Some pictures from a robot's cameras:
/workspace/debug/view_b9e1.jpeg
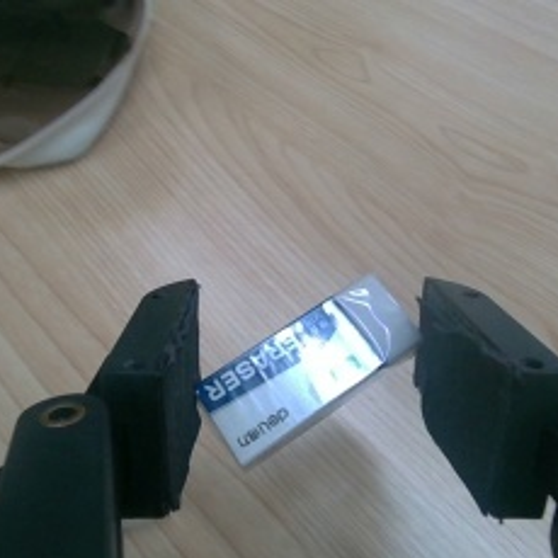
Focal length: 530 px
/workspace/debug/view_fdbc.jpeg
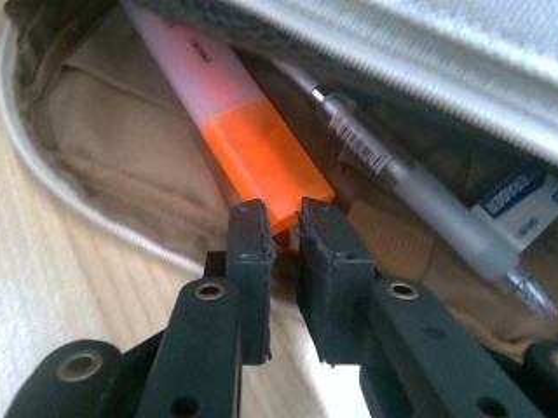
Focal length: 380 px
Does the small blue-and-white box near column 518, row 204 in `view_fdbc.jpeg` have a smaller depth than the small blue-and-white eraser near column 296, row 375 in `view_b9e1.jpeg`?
no

